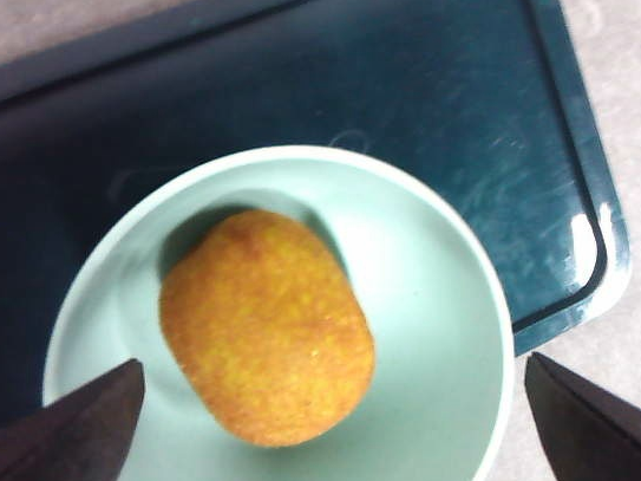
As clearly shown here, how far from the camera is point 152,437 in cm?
16.2

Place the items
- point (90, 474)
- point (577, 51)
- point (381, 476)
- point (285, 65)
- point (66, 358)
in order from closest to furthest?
1. point (90, 474)
2. point (66, 358)
3. point (381, 476)
4. point (285, 65)
5. point (577, 51)

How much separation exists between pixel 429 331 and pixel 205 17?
0.129 meters

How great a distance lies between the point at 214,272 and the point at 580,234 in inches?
6.07

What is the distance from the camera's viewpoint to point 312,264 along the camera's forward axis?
15.1cm

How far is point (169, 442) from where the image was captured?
16.6cm

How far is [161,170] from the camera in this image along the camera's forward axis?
185 mm

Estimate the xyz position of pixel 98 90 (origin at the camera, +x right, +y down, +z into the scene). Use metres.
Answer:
(-0.072, -0.049, 0.179)

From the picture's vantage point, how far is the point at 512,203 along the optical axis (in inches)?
8.32

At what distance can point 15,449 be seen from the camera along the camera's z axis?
8.5cm

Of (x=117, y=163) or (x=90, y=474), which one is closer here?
(x=90, y=474)

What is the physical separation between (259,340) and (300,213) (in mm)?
44

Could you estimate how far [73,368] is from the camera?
0.138 metres

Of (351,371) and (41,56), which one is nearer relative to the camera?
(351,371)

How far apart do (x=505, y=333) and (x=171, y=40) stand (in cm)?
14.2

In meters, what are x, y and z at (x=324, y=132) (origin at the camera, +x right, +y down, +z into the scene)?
(0.001, -0.039, 0.194)

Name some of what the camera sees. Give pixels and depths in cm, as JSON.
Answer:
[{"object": "orange-brown fruit", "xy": [267, 327], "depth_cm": 14.4}]

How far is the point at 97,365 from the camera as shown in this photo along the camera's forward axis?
0.149m
